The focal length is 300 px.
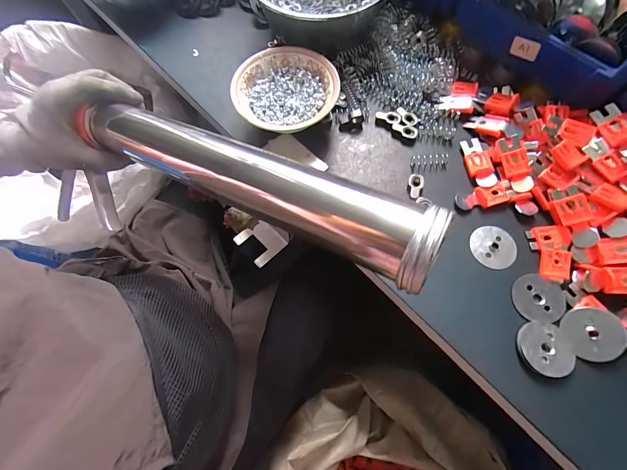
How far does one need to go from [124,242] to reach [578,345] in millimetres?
598

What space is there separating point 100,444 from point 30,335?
0.311 ft

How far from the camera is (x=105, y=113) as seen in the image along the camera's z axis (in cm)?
30.1

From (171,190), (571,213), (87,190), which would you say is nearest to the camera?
(571,213)

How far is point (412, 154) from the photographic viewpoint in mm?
350

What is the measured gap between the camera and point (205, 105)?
394mm

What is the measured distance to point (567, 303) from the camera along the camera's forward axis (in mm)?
286

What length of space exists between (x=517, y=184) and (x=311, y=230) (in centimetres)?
25.7

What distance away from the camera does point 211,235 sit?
517mm

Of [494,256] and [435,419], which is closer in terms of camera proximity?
[494,256]

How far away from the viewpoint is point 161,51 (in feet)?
1.372

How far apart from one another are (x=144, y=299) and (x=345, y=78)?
361 mm

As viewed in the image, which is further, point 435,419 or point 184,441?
point 435,419

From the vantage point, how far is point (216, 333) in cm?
37.4

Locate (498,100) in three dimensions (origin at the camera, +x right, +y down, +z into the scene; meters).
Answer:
(0.217, -0.158, 0.350)

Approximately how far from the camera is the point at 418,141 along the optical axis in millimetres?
361

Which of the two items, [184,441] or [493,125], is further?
[493,125]

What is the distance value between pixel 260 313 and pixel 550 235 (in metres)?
0.354

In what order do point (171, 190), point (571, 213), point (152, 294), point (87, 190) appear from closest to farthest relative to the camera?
1. point (571, 213)
2. point (152, 294)
3. point (87, 190)
4. point (171, 190)

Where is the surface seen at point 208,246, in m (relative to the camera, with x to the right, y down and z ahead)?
(-0.182, 0.020, 0.515)

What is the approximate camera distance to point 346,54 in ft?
1.295

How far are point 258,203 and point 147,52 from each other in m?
0.362

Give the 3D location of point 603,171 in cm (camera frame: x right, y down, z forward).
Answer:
(29.0, -6.3, 29.8)
